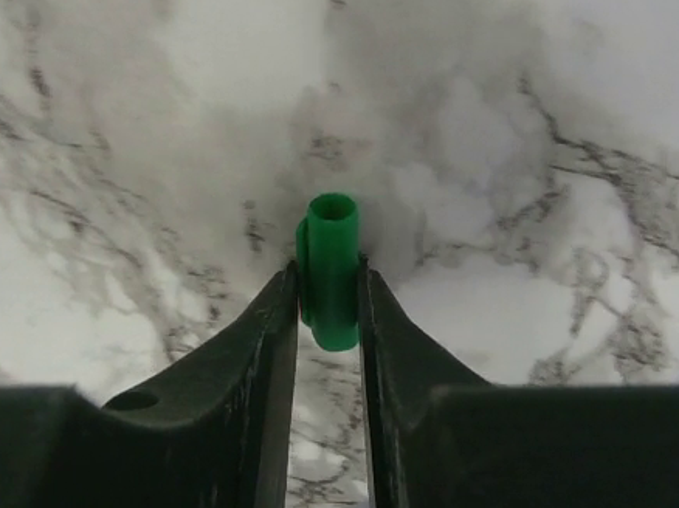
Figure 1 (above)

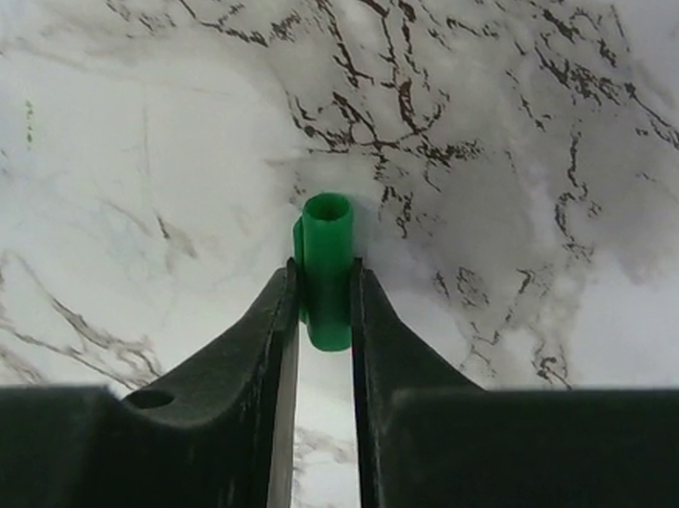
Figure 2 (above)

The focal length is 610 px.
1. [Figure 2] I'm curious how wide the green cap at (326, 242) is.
1.2 cm
